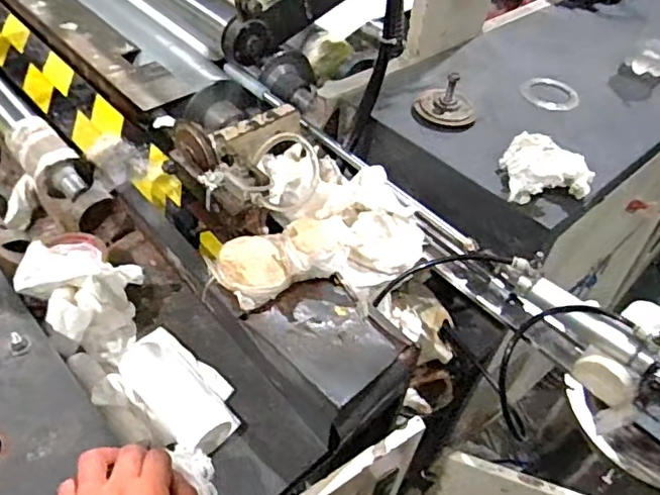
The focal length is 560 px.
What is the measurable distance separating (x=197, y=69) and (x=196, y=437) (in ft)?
2.137

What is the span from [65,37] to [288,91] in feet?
1.352

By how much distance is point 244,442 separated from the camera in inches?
23.25

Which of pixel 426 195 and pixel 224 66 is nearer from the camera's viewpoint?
pixel 426 195

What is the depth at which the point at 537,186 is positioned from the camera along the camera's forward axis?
77.1cm

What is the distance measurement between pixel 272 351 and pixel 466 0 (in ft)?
2.499

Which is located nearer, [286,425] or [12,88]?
[286,425]

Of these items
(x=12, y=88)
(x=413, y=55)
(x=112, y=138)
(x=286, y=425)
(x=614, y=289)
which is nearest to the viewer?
(x=286, y=425)

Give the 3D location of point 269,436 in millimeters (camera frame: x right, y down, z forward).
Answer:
(-64, 201, 598)

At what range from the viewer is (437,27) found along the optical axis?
3.300 ft

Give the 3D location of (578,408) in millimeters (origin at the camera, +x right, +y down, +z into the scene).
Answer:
(454, 294, 1029)

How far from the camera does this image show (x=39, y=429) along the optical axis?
1.646 ft

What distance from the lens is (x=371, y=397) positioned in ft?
1.925

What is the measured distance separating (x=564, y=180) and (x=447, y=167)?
6.71 inches

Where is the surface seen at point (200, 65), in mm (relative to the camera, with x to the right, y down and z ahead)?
(-227, -319, 988)

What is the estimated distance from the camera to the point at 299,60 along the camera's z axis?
106.3cm

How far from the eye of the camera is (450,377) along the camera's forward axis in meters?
0.836

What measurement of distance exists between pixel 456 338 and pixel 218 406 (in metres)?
0.435

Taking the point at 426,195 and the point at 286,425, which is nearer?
the point at 286,425

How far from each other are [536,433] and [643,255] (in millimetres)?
569

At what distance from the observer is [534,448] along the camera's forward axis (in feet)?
4.758

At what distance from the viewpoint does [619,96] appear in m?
1.061

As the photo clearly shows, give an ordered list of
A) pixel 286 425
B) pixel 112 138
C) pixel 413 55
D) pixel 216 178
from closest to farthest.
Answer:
1. pixel 286 425
2. pixel 216 178
3. pixel 112 138
4. pixel 413 55
